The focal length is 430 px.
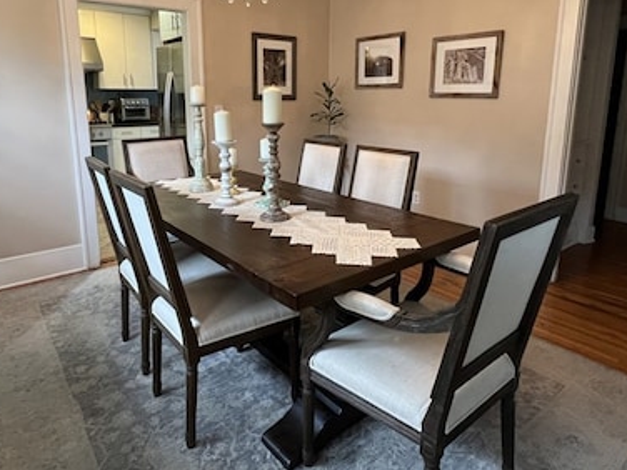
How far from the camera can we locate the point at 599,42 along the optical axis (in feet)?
10.6

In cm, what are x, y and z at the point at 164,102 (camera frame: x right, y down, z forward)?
(-193, -173, 529)

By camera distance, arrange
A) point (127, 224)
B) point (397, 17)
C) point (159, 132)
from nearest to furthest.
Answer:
point (127, 224) → point (397, 17) → point (159, 132)

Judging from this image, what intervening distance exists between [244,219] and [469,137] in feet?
6.91

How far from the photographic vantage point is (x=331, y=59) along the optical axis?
165 inches

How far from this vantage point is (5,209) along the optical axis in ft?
9.25

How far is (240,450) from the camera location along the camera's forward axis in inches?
68.0

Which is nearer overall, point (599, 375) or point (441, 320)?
point (441, 320)

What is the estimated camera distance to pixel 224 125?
1990mm

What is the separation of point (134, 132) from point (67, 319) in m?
3.08

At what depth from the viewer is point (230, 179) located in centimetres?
225

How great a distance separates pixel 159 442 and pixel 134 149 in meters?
1.80

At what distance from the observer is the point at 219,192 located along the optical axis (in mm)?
2398

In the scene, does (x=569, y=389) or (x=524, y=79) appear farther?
(x=524, y=79)

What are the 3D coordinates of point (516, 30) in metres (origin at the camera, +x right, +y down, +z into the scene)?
(1.37, -1.40, 2.83)

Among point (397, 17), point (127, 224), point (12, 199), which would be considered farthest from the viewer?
point (397, 17)

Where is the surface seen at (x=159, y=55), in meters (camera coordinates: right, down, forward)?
(-1.99, -2.32, 5.21)

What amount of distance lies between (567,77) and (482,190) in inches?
37.8

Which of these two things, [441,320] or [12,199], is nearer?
[441,320]

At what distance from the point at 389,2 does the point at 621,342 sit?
2.94 meters

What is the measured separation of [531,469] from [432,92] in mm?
2622

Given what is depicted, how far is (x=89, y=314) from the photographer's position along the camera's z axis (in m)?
2.65

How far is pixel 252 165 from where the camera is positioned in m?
3.97
